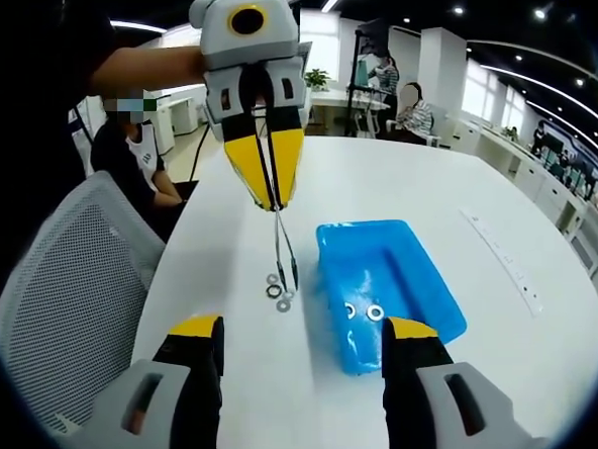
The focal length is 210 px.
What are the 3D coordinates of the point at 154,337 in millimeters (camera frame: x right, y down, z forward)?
(-164, 126, 174)

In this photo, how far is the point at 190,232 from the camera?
1.027 feet

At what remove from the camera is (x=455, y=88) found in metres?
2.692

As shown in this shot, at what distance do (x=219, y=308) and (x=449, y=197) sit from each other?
519 mm

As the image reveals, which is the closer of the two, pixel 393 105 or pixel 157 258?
pixel 157 258

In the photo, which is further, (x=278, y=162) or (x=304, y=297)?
(x=304, y=297)

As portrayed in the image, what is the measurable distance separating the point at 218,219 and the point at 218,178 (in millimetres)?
157

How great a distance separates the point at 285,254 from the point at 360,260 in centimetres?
10.1

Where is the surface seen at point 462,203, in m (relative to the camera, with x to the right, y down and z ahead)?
(0.391, -0.050, 0.402)

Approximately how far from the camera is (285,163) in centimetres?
12.2

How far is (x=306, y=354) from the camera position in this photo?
0.592 ft

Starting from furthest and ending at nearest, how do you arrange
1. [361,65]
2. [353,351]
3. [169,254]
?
[361,65] > [169,254] > [353,351]

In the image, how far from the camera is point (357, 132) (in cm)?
228.5

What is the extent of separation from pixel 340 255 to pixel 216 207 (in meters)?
0.234

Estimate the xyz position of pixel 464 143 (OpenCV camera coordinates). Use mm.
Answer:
(2440, -1213, 2292)

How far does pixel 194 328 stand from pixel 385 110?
2548 millimetres

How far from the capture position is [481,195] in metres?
0.447

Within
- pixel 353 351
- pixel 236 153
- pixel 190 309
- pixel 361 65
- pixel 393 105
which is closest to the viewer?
pixel 236 153

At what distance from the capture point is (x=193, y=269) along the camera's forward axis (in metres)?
0.256

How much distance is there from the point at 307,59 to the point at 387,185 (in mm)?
581

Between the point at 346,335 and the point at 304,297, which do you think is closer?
the point at 346,335

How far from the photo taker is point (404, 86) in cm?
173.1

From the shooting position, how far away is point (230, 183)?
17.07 inches
